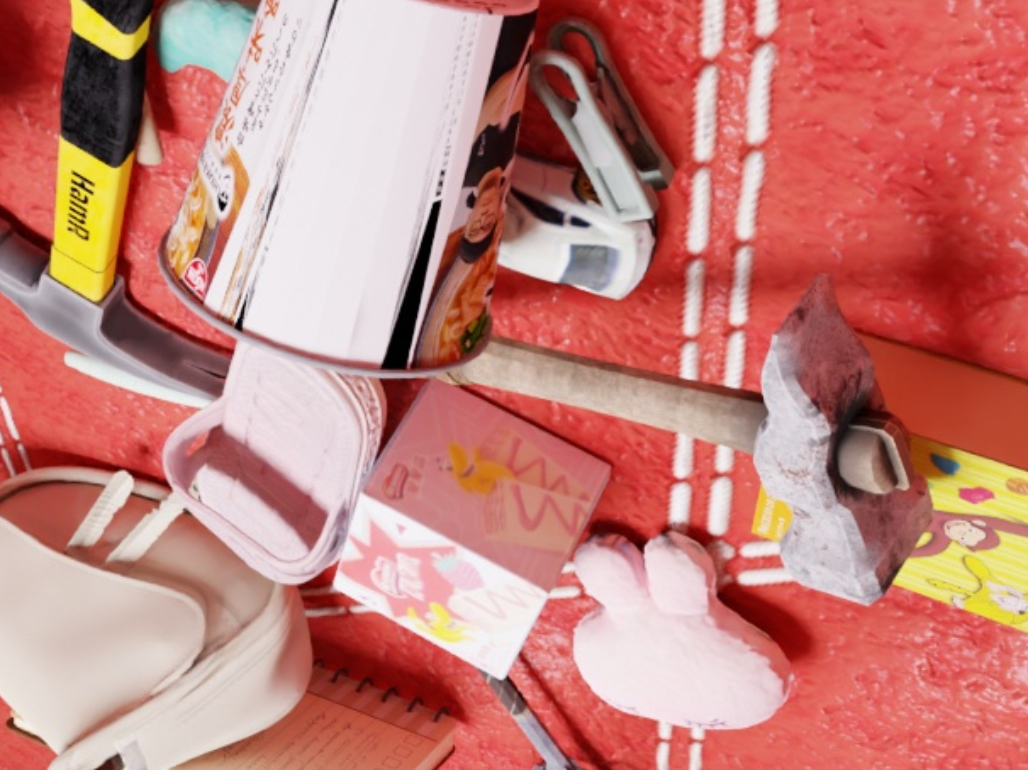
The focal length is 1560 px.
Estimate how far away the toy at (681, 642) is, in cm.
73.3
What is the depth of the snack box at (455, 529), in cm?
72.5
